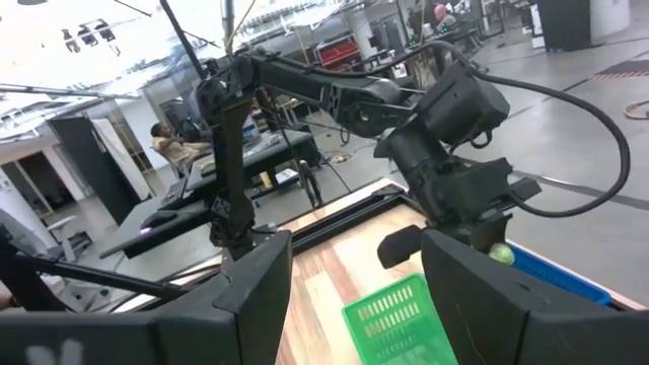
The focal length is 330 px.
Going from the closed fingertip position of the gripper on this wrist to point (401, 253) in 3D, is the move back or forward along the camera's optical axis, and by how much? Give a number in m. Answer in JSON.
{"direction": "forward", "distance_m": 0.216}

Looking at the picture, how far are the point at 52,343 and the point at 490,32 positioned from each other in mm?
5542

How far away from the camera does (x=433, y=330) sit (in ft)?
1.326

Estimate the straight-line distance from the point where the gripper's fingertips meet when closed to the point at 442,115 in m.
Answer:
0.254

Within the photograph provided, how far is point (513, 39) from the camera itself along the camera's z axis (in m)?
4.646

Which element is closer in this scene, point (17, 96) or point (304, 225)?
point (304, 225)

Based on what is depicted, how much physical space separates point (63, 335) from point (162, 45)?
15.870 feet

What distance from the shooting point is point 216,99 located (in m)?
0.476

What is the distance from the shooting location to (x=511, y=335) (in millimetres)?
62

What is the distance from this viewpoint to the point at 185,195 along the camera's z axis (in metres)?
1.167

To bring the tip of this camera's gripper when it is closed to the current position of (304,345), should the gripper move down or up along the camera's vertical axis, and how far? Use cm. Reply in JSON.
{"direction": "down", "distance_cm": 20.8}

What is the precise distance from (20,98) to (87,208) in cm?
143.5

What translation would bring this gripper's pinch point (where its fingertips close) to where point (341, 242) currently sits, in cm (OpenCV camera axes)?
(2.1, 10.4, 57.1)

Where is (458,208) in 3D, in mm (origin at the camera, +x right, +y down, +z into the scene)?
(129, 24, 318)

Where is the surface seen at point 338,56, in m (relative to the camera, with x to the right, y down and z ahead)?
(0.163, -1.722, 4.437)

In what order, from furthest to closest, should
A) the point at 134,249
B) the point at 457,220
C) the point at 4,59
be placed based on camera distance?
the point at 4,59, the point at 134,249, the point at 457,220

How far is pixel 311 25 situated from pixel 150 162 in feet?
9.176

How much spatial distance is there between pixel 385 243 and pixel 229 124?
32.4 cm

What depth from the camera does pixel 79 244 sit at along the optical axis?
340.9 centimetres

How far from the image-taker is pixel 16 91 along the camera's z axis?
3707 millimetres

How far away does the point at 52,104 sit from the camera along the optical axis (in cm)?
388.4

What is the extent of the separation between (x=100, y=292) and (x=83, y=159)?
1.463 metres

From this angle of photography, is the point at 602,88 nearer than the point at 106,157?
Yes

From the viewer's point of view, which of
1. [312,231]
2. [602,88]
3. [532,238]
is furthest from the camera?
[602,88]

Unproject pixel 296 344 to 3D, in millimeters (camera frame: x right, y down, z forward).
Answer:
(-42, 229, 467)

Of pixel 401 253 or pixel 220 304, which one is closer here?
pixel 220 304

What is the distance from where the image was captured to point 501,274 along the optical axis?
7.2 centimetres
